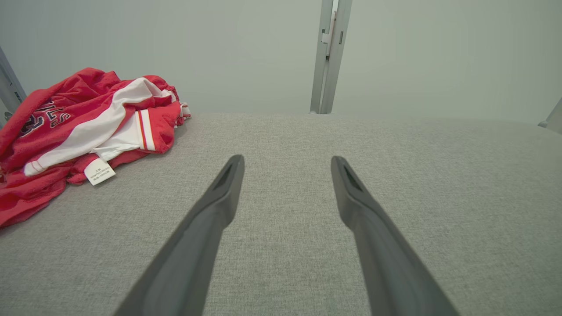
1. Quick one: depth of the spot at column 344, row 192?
Somewhere near 8.4 centimetres.
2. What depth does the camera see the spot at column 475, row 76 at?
I'd say 71.0 centimetres.
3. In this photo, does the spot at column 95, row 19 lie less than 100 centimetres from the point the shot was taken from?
Yes.
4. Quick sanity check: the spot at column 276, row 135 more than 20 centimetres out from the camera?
Yes.
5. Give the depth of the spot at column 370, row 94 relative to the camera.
Its depth is about 73.3 centimetres.
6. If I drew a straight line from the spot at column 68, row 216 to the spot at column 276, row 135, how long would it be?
My estimate is 27.1 centimetres.
